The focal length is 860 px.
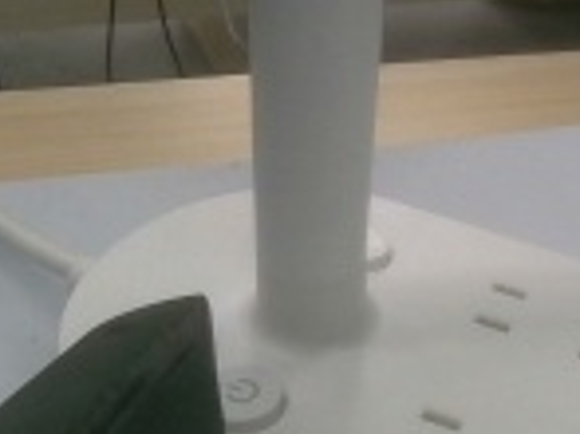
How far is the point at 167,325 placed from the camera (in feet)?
0.300

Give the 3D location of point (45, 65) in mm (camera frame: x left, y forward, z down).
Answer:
(382, 1533, -242)

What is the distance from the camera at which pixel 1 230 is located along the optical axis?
9.58 inches

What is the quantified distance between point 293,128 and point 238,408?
0.053 metres

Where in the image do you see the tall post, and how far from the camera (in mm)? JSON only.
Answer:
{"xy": [321, 69], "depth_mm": 145}

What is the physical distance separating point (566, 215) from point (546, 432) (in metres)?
0.126

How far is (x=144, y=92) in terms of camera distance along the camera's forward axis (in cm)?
38.0

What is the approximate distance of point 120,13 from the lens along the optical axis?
1.365 metres

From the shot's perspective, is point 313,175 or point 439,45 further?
point 439,45

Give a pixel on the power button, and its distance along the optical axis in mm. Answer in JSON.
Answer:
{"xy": [258, 400], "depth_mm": 165}

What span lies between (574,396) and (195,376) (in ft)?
0.338

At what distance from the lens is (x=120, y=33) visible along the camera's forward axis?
55.41 inches

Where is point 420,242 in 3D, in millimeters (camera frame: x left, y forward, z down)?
(-32, 209, 6)

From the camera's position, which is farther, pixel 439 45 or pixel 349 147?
pixel 439 45

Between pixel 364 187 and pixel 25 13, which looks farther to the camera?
pixel 25 13

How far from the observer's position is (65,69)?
152.5 centimetres

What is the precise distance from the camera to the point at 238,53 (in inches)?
56.19

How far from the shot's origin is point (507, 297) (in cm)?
19.2
